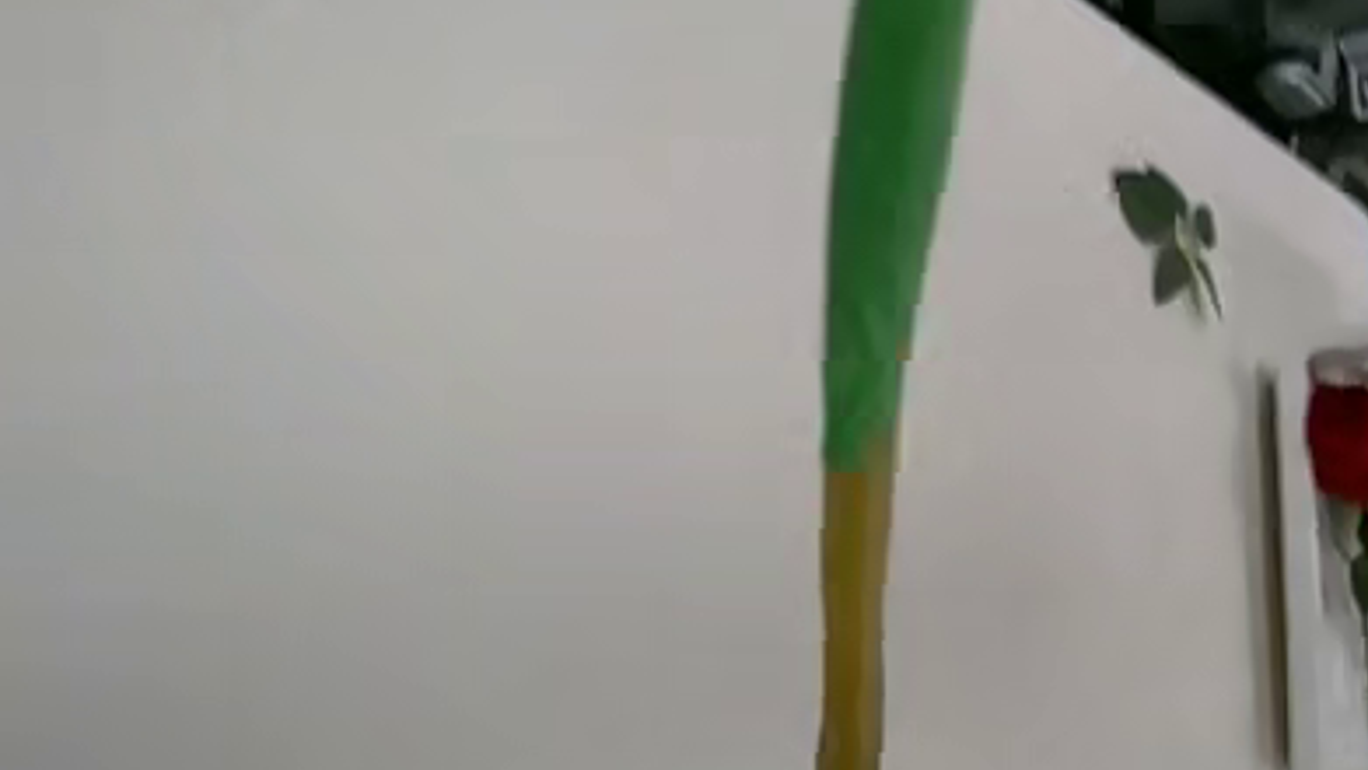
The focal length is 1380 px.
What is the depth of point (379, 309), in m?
0.44
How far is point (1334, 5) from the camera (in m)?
2.39
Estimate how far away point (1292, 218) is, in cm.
117.1
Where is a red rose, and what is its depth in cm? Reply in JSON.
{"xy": [1355, 442], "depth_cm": 99.6}
